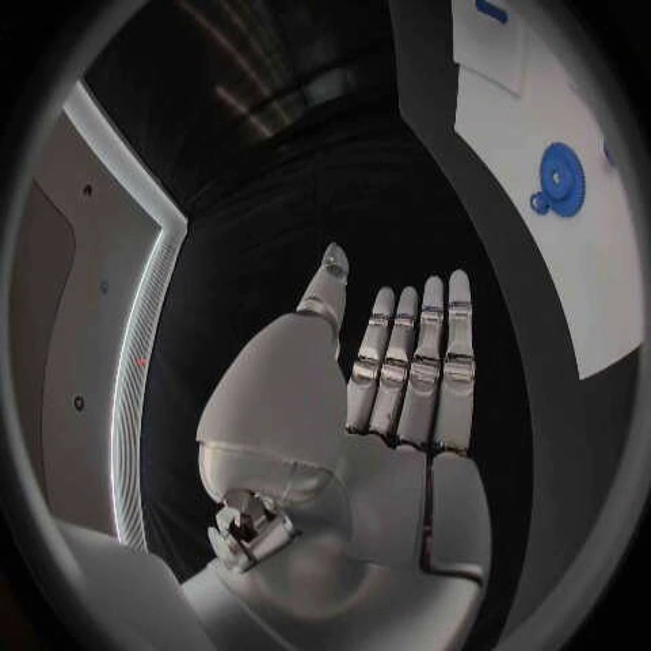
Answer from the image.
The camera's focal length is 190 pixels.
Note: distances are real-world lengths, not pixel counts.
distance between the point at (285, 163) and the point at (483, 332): 1315 mm
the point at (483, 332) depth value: 441 mm
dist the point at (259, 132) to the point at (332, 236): 833 mm
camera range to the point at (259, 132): 869 mm
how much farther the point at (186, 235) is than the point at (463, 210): 699 mm
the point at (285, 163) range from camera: 1037 mm
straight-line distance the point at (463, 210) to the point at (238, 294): 1042 mm
